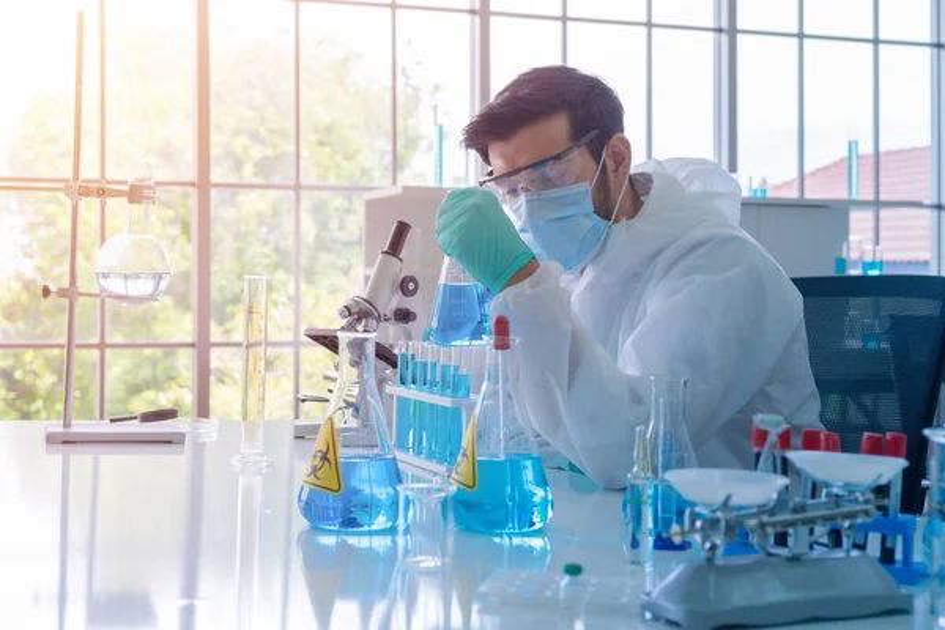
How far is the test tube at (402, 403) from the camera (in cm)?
142.3
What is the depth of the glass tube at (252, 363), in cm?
173.0
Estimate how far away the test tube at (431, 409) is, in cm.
133.5
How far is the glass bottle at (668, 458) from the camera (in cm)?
112.2
